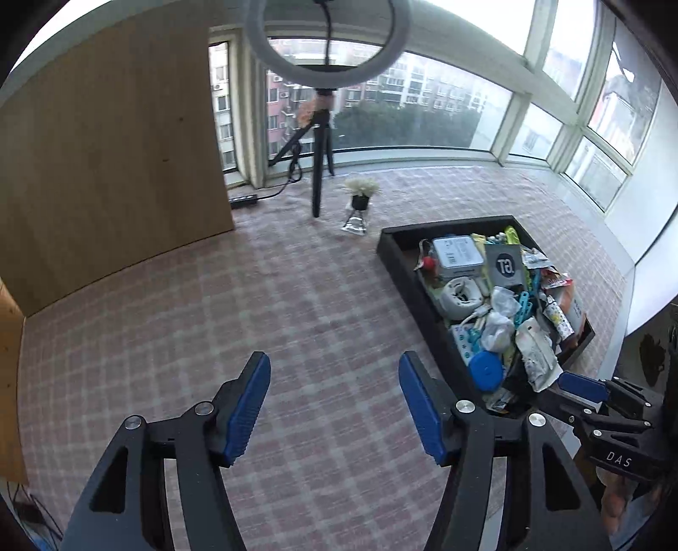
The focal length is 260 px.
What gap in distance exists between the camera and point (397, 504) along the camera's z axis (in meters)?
0.202

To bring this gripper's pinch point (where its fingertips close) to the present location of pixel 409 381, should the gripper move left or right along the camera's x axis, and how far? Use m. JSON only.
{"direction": "right", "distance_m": 0.030}

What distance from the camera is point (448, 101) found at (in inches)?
21.42

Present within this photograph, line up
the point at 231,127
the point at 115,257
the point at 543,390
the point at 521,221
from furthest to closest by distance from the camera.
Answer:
the point at 521,221
the point at 231,127
the point at 115,257
the point at 543,390

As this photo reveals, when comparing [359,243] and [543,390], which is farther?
[359,243]

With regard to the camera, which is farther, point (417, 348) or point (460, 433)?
point (417, 348)

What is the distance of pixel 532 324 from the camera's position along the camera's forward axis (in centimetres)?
25.2

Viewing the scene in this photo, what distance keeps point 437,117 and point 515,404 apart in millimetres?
717

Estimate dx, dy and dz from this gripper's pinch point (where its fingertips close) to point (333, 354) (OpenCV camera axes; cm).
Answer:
(-0.2, 4.5, 17.3)

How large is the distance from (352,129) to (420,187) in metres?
0.211

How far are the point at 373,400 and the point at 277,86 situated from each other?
55.0 cm

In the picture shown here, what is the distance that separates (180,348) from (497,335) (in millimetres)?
387

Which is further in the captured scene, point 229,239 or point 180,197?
point 229,239

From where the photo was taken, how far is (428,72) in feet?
1.504

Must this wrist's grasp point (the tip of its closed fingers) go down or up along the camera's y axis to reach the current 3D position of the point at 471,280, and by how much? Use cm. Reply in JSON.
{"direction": "up", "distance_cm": 4.4}

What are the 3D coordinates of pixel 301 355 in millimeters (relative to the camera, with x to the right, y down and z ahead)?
(-40, 80, 298)

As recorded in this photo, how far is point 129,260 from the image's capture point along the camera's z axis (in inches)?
13.29

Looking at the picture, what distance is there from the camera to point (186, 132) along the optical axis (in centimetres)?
27.2

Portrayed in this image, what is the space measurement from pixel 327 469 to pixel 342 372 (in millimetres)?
114

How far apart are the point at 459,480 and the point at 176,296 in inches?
14.96

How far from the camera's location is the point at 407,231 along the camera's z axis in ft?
1.243

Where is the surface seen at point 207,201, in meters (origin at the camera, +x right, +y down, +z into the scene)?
(-0.197, -0.133, 0.355)

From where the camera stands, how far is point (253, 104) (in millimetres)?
343

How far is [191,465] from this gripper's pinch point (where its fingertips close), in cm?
9.1

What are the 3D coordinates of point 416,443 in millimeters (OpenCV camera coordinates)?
(92, 176, 246)

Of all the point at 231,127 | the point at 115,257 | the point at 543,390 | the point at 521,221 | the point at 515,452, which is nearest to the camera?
the point at 515,452

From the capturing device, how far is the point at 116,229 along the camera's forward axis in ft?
0.972
